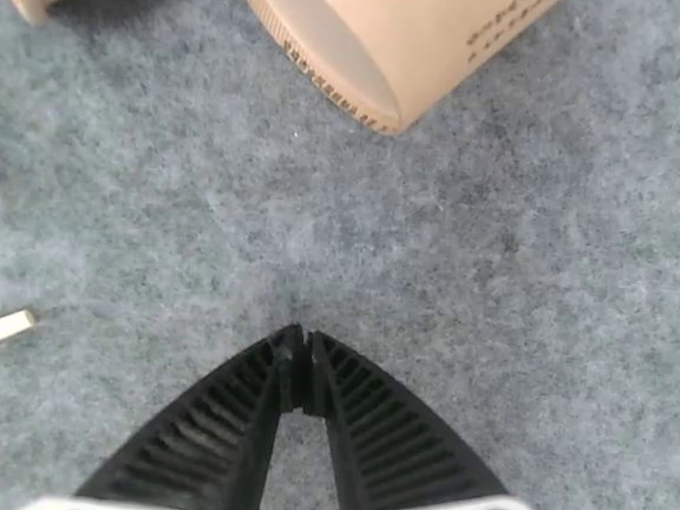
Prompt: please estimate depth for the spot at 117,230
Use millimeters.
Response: 130mm.

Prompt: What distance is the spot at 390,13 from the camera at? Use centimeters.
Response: 9.3cm.

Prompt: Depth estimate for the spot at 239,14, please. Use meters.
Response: 0.141m.

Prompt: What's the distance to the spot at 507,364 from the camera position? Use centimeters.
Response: 14.3cm.

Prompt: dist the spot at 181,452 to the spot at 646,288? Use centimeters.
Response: 13.2cm.

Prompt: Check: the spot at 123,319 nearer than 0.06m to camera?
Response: No.

